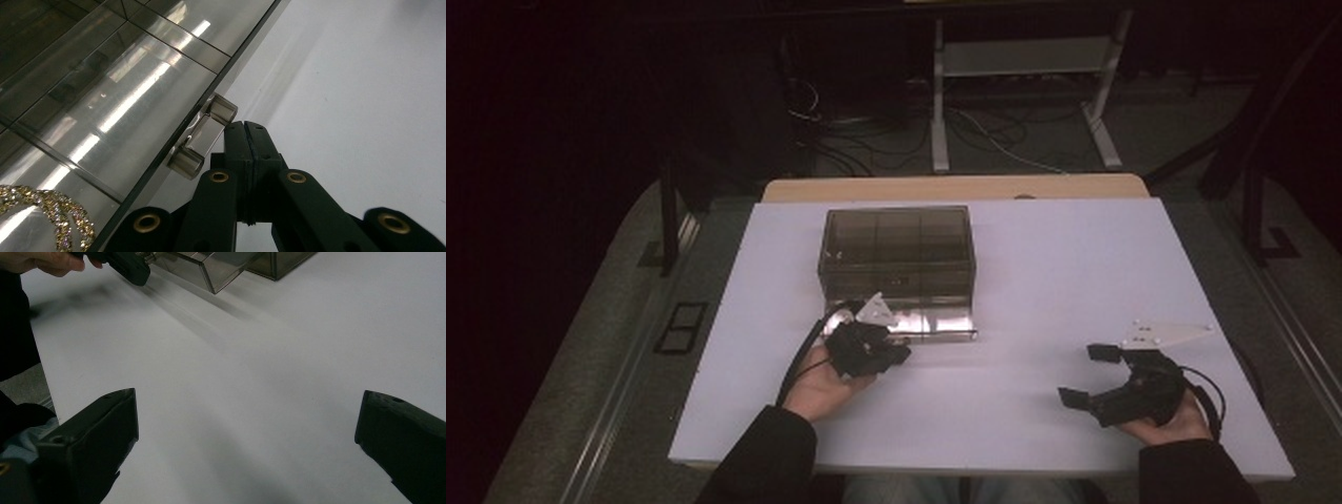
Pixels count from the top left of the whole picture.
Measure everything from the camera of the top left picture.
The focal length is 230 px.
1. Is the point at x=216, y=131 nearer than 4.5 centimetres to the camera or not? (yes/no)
No
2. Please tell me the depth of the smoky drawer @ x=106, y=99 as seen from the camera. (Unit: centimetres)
14.6 centimetres
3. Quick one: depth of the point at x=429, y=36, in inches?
7.5 inches
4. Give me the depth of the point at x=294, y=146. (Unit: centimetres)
14.3 centimetres
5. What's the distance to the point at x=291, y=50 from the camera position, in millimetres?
173 millimetres
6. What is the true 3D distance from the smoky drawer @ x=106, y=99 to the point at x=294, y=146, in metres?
0.124 metres
